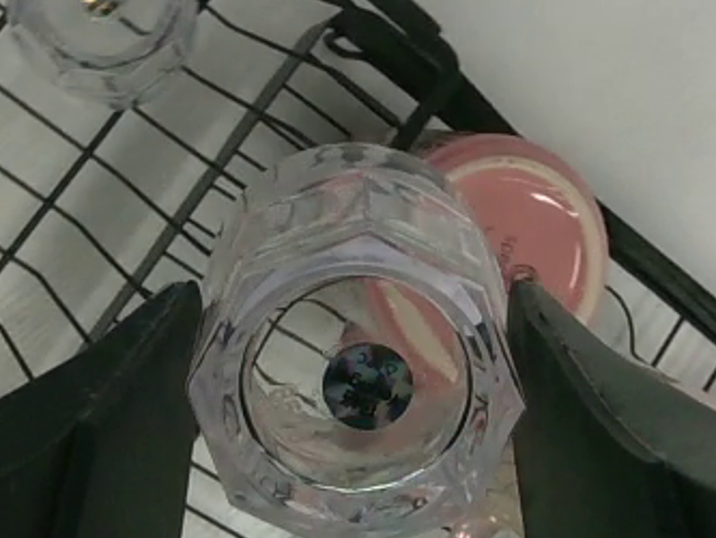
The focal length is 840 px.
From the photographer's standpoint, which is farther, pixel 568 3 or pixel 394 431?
pixel 568 3

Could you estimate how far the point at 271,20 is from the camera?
370mm

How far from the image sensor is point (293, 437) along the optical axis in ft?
0.44

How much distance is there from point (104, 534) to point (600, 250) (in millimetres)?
221

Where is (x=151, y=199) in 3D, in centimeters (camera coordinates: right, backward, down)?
(-9.1, -36.9, -3.1)

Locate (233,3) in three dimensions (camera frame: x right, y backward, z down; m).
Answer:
(-0.056, -0.365, -0.118)

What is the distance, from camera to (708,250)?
18.04 inches

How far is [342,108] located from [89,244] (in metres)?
0.13

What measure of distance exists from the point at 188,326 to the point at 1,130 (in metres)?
0.27

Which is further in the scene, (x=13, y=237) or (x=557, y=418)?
(x=13, y=237)

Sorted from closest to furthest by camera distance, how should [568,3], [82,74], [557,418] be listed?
1. [557,418]
2. [82,74]
3. [568,3]

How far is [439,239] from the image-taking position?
5.48 inches

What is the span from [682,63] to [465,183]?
23.6 cm

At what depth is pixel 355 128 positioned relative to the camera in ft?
1.22

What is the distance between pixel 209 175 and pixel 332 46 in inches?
3.13

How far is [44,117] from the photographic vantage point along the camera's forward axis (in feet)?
1.17

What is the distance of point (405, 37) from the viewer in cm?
26.5

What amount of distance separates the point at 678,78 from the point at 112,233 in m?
0.30

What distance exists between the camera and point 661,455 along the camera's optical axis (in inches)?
3.06

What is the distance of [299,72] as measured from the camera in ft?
1.22

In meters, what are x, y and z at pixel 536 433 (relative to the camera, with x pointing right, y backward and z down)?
(0.025, -0.121, 0.023)

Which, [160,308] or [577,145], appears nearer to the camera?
[160,308]

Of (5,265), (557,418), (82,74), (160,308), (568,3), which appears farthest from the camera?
(568,3)
